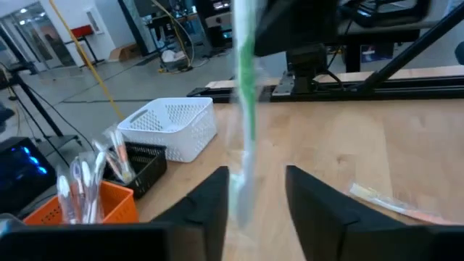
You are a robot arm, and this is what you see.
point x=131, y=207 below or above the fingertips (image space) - below
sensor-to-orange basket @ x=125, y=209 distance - 360 millimeters
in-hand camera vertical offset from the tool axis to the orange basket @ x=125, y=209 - down by 178 millimeters
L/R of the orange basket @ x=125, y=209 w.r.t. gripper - left
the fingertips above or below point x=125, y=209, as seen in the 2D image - above
